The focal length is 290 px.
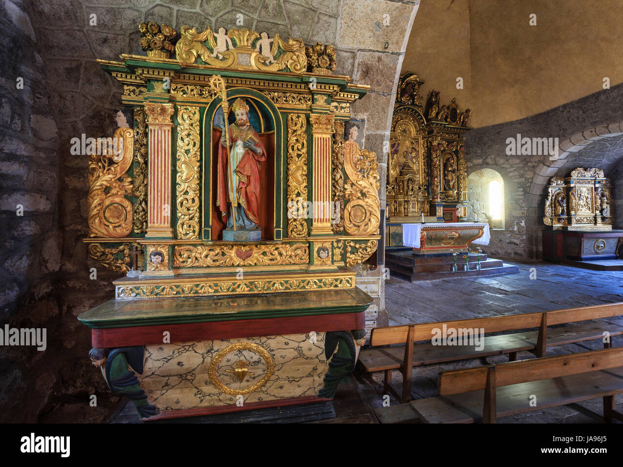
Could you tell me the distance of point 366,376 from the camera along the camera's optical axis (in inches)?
117

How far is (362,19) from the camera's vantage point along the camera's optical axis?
10.2 feet

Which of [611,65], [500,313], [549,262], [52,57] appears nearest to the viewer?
[52,57]

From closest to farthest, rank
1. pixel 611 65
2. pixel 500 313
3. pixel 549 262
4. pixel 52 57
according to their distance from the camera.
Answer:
pixel 52 57 → pixel 500 313 → pixel 611 65 → pixel 549 262

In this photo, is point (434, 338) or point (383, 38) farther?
point (383, 38)

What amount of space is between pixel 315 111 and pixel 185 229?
157 cm

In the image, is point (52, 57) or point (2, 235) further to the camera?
point (52, 57)

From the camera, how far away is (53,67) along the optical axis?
8.94 feet

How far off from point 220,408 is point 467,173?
39.3 feet

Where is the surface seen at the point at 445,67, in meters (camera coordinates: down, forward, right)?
(-6.10, 10.60, 4.95)

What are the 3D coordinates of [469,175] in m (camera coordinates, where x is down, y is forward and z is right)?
(-2.33, 11.63, 6.40)

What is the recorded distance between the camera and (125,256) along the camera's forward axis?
8.01 feet

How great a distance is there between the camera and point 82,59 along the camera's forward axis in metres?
2.76

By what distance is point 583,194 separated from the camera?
9.10 meters

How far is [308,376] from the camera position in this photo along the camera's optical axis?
2.28 meters

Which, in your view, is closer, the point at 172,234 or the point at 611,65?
the point at 172,234

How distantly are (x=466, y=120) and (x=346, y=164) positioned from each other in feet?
33.3

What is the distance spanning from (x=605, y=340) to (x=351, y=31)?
4413 millimetres

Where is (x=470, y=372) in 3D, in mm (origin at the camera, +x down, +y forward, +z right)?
(875, 1810, 1003)

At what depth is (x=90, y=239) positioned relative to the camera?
231cm

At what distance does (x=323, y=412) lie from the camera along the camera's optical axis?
227 centimetres

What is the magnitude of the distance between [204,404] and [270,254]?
4.11 ft

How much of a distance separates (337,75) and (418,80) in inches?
361
